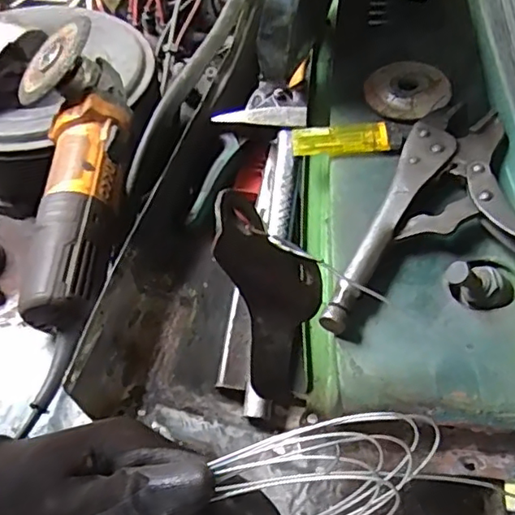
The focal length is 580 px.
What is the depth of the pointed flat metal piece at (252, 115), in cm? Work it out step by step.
Edges: (211, 117), (306, 117)
True size ≈ 8.5 cm
Size in pixels = 306 − 211 = 95 px
Distance from the camera = focal length × true size ÷ size in pixels = 580 × 8.5 ÷ 95 = 51.9 cm
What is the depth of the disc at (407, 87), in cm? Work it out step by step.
Edges: (363, 91), (451, 91)
True size ≈ 6.9 cm
Size in pixels = 451 − 363 = 88 px
Distance from the camera = focal length × true size ÷ size in pixels = 580 × 6.9 ÷ 88 = 45.5 cm
